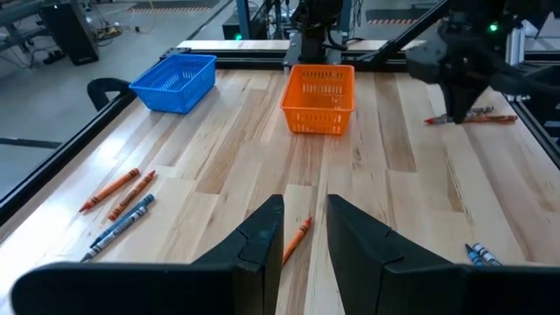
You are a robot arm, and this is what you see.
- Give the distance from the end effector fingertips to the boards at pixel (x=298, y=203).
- 261 mm
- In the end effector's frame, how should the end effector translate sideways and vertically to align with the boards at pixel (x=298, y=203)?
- right: 11 mm; down: 123 mm
